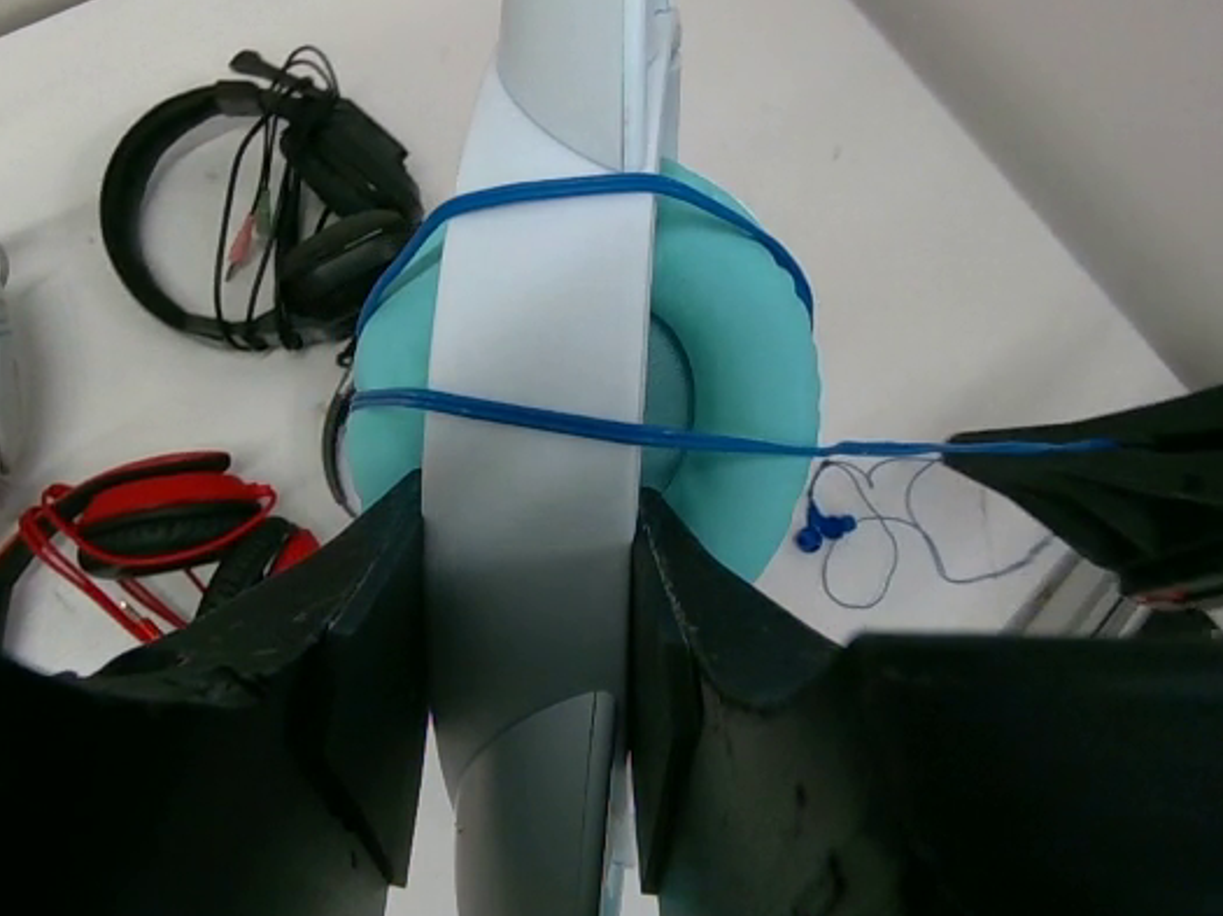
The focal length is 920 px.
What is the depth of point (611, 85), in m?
0.12
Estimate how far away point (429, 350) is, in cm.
13.2
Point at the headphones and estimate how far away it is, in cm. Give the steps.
Position in the image: (331, 143)
Endpoints: (149, 311), (369, 118)
Size in pixels = √((369 − 149)² + (311 − 118)²) = 293 px
Physical size ≈ 16.6 cm
Depth = focal length × physical size ÷ size in pixels = 920 × 16.6 ÷ 293 = 52.1 cm
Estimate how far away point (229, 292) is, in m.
0.54
